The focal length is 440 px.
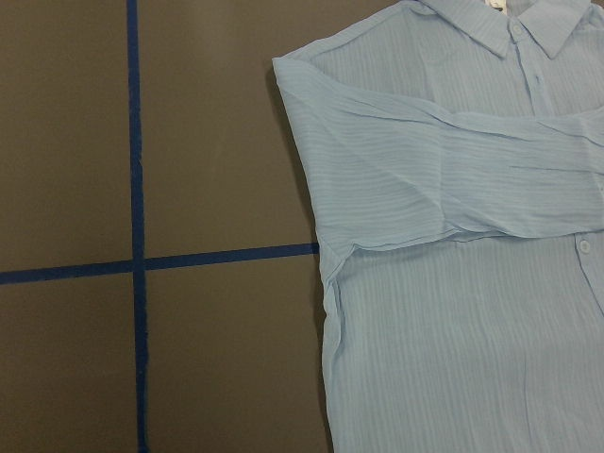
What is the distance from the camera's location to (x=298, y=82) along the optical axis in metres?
0.431

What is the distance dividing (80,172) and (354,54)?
28.9 cm

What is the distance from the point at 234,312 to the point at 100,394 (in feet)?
0.372

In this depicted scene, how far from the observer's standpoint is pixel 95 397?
1.058 ft

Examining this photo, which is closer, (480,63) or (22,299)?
(22,299)

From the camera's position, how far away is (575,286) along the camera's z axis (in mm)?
408

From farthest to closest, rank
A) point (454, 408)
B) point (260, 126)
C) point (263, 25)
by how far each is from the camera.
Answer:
point (263, 25) → point (260, 126) → point (454, 408)

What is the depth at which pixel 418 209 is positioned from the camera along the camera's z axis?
0.409m

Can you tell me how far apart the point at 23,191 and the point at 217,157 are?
16.1 centimetres

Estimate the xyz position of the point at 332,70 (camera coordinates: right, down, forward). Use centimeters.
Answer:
(3.1, -16.1, 44.6)

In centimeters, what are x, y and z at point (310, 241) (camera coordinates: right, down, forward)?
(0.7, 1.1, 38.5)

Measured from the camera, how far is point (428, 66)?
1.527ft

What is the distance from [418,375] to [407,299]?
0.062 m

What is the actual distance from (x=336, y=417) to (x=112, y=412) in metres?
0.167

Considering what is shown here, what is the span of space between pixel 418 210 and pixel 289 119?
0.489ft

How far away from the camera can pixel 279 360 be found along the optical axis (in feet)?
1.149

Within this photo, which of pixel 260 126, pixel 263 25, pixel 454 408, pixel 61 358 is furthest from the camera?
pixel 263 25

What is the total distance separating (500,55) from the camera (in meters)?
0.484

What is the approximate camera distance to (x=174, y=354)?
34.0 cm

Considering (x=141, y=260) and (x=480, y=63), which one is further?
(x=480, y=63)

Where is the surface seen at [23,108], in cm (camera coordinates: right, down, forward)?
(-24.5, -10.6, 38.3)

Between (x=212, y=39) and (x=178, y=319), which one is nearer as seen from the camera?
(x=178, y=319)

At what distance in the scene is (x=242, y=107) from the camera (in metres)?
0.417
